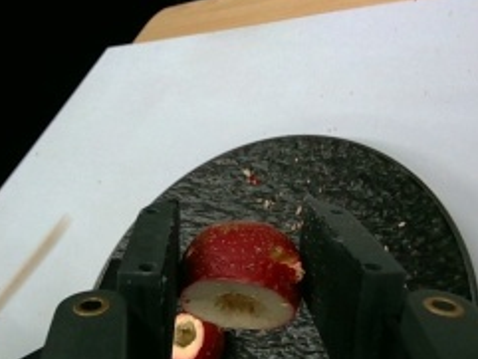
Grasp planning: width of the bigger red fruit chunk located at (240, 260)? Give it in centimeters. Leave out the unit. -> 2.5
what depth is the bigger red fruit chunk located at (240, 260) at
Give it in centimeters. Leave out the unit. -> 9.0
